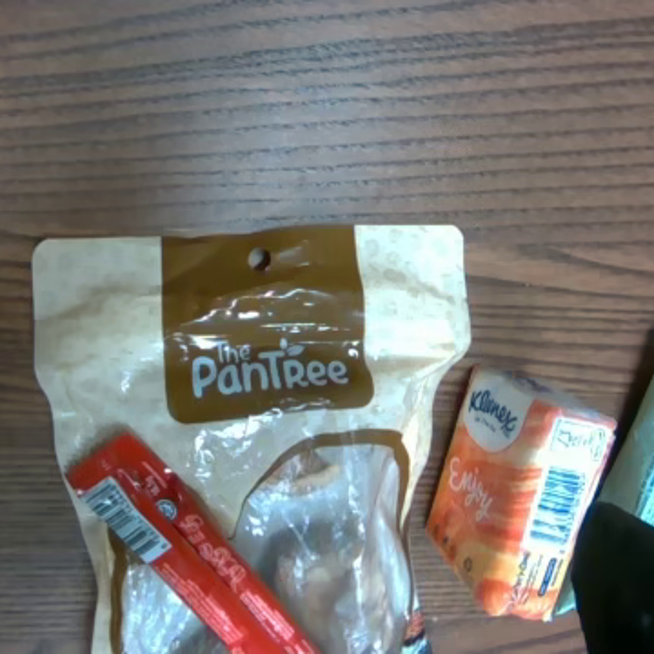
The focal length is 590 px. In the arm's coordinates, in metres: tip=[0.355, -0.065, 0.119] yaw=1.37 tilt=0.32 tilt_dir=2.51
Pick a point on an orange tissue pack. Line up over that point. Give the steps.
Orange tissue pack: at (531, 438)
Spot straight below the gripper: (207, 377)
Error right in the picture ≈ 0.102 m
Error up in the picture ≈ -0.017 m
Picture right, in the arm's axes = (cos(yaw), sin(yaw)) = (cos(1.37), sin(1.37)) = (0.199, 0.980)
Picture up, in the arm's axes = (-sin(yaw), cos(yaw)) = (-0.980, 0.199)
Move = error right × picture right + error up × picture up = 0.102 × (0.199, 0.980) + (-0.017) × (-0.980, 0.199) = (0.037, 0.097) m
New position = tip + move = (0.355, -0.065) + (0.037, 0.097) = (0.392, 0.032) m
Length of the move = √(0.037² + 0.097²) = 0.104 m
Lined up before moving (within 0.02 m)? 0.104 ≥ 0.02, so no
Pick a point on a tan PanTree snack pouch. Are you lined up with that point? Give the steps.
Tan PanTree snack pouch: at (257, 347)
Spot straight below the gripper: (207, 377)
Error right in the picture ≈ 0.017 m
Error up in the picture ≈ 0.008 m
Picture right, in the arm's axes = (cos(yaw), sin(yaw)) = (cos(1.37), sin(1.37)) = (0.199, 0.980)
Picture up, in the arm's axes = (-sin(yaw), cos(yaw)) = (-0.980, 0.199)
Move = error right × picture right + error up × picture up = 0.017 × (0.199, 0.980) + 0.008 × (-0.980, 0.199) = (-0.004, 0.018) m
New position = tip + move = (0.355, -0.065) + (-0.004, 0.018) = (0.351, -0.047) m
Length of the move = √((-0.004)² + 0.018²) = 0.018 m
Lined up (within 0.02 m)? 0.018 < 0.02, so yes
